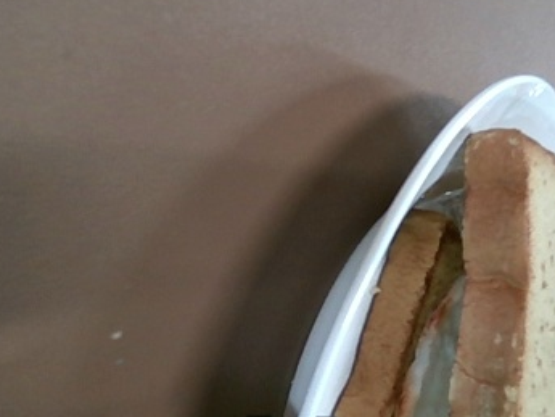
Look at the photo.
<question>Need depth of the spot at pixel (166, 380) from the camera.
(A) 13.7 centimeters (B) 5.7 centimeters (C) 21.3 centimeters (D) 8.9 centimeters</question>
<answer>(A) 13.7 centimeters</answer>
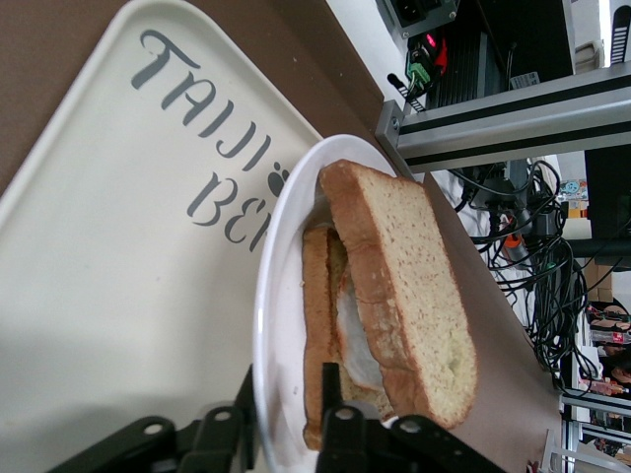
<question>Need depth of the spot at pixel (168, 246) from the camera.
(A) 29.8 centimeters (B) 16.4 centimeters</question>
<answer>(B) 16.4 centimeters</answer>
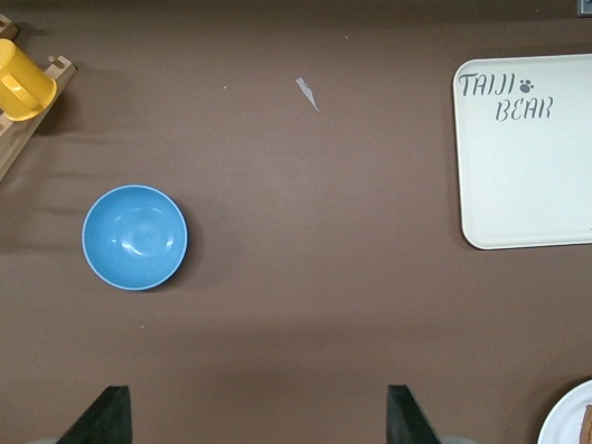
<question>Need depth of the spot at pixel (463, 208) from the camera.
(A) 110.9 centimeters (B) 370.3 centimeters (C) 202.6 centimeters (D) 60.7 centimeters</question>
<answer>(D) 60.7 centimeters</answer>
